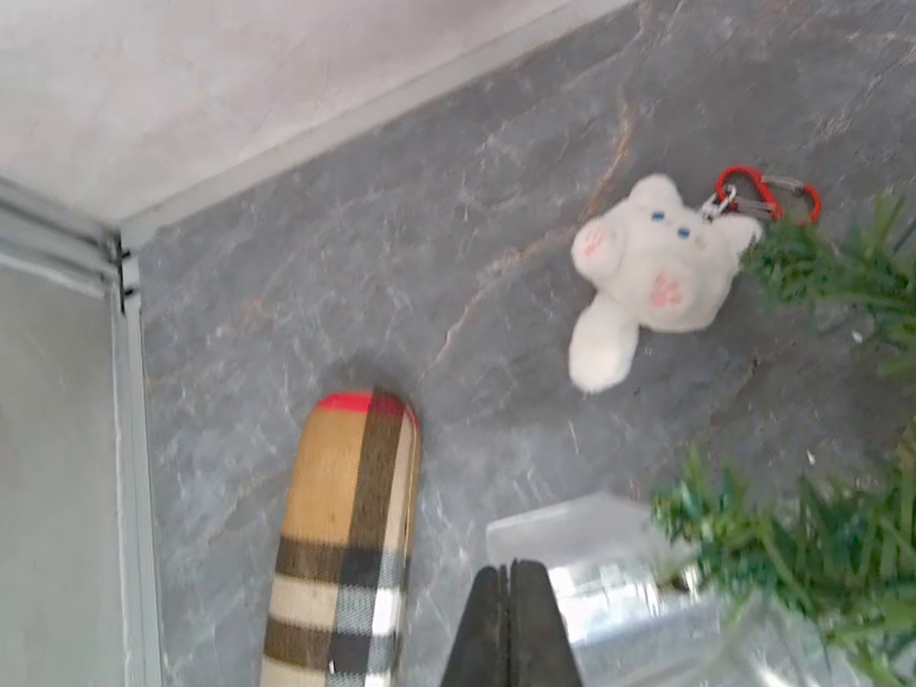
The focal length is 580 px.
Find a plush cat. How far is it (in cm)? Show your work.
Location: (647, 273)
Opposite edges: (579, 388), (687, 205)
Size in pixels = √((687 − 579)² + (388 − 205)²) = 212 px
Actual size ≈ 9.9 cm
Depth = focal length × actual size / size in pixels = 580 × 9.9 / 212 = 27.1 cm
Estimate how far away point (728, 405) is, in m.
0.278
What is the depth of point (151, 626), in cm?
33.5
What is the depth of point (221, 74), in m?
0.361
